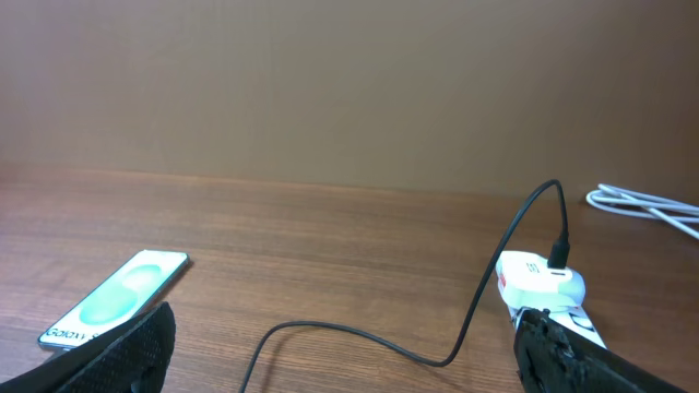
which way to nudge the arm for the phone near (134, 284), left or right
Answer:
Left
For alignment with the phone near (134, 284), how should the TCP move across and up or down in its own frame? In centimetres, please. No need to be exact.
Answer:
Left 23 cm; down 17 cm
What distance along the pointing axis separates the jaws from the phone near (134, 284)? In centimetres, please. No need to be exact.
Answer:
23 cm
